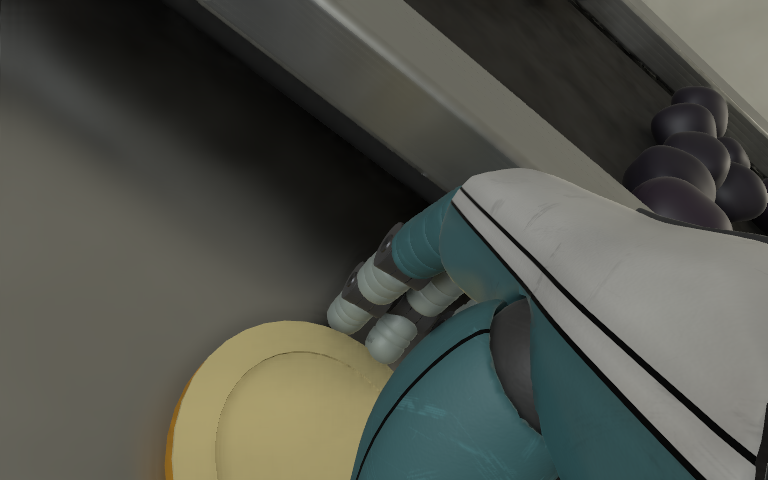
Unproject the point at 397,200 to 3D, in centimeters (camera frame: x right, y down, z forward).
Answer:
(0.7, -1.9, 28.8)

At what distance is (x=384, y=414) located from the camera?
0.097 m

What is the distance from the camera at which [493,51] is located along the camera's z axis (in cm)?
38.2

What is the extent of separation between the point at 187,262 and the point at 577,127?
28.8 cm

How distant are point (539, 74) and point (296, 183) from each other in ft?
0.761

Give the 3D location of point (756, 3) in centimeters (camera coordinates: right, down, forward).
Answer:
(121.7, -77.3, 195.6)

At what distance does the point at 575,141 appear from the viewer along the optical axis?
37.8 centimetres

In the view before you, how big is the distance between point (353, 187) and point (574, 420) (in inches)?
8.33

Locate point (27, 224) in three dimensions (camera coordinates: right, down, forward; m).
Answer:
(-0.102, -0.004, 0.172)

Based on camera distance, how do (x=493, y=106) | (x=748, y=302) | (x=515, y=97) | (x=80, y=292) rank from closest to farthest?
(x=748, y=302), (x=80, y=292), (x=493, y=106), (x=515, y=97)

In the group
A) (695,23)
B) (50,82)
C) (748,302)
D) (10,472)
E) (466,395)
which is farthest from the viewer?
(695,23)

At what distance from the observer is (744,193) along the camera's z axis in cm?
43.2

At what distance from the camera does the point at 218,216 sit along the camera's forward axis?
0.216 m

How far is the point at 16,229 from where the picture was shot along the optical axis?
0.556 ft

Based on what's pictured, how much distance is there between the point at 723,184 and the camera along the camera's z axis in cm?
43.5

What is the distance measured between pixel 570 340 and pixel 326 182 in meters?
0.200

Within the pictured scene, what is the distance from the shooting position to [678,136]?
42.6 cm

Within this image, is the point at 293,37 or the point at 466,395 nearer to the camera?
the point at 466,395

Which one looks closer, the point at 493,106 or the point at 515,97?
the point at 493,106

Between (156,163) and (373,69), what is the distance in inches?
3.34

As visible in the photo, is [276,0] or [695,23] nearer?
[276,0]

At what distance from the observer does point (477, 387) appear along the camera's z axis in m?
0.087

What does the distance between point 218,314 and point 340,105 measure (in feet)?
0.303
